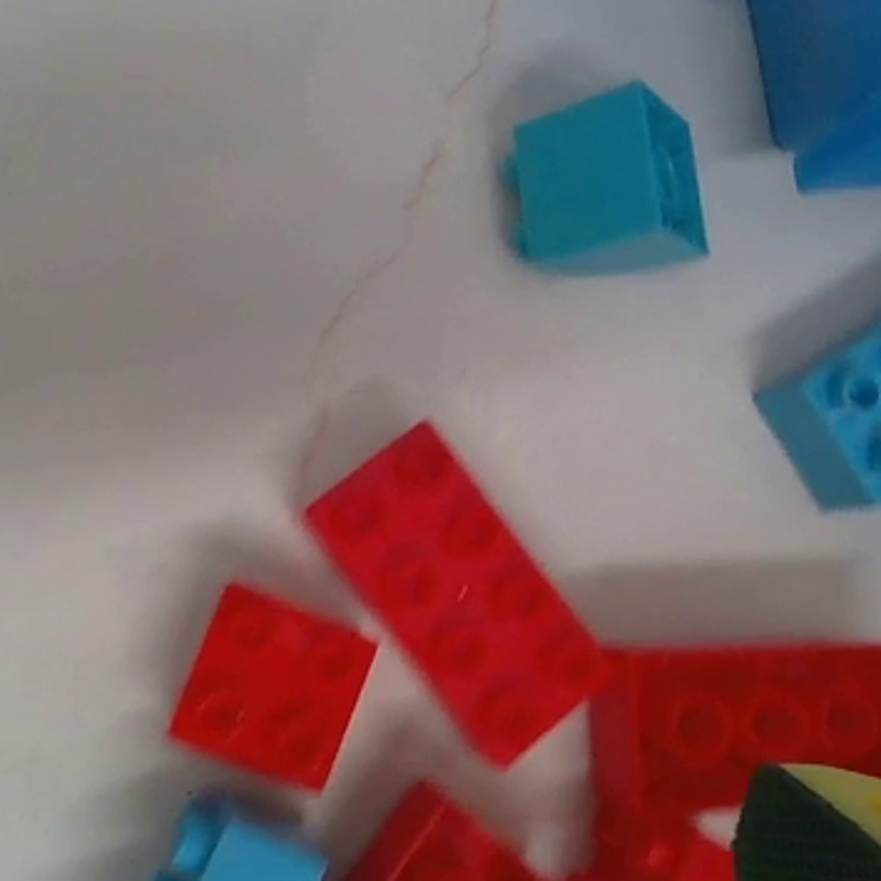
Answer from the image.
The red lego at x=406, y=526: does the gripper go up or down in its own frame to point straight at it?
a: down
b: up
a: down

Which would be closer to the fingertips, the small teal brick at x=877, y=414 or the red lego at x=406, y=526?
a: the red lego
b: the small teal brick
a: the red lego

